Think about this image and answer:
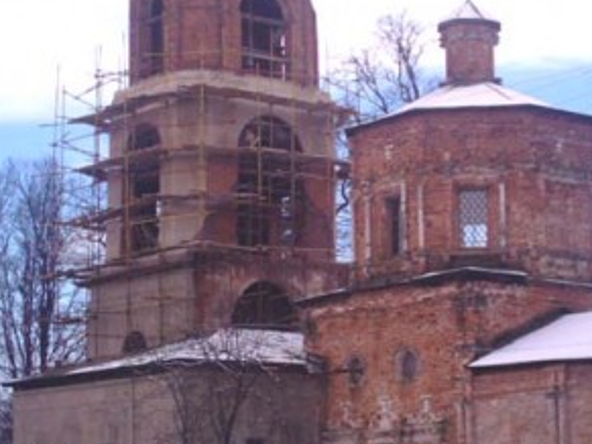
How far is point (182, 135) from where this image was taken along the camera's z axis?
1605 inches

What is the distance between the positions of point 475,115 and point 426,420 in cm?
737

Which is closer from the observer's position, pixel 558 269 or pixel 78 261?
pixel 558 269

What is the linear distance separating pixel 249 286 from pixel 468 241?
8300 millimetres

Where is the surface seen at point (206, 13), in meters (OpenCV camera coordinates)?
(-2.51, -5.86, 40.74)

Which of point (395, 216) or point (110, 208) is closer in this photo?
point (395, 216)

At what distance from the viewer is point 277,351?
36.7m

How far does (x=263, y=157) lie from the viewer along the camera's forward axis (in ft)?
135

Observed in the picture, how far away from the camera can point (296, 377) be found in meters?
36.3

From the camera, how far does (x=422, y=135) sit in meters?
34.5

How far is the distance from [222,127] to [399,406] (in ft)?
36.6

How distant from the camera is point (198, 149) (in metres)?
40.0

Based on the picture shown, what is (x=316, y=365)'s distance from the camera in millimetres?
35667

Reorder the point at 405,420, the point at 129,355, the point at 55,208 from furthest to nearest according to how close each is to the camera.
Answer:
the point at 55,208
the point at 129,355
the point at 405,420

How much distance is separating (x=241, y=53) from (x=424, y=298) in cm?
1130

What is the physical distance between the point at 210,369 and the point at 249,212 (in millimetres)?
6665

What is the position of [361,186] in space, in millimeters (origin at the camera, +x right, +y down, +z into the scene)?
(1624, -888, 35993)

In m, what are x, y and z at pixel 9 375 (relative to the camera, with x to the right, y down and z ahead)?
(-9.97, 5.35, 50.97)

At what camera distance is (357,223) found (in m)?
36.4

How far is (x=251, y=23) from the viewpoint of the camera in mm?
42176

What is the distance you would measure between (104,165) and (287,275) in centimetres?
659

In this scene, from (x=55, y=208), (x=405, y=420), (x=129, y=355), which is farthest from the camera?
(x=55, y=208)

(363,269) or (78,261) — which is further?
(78,261)
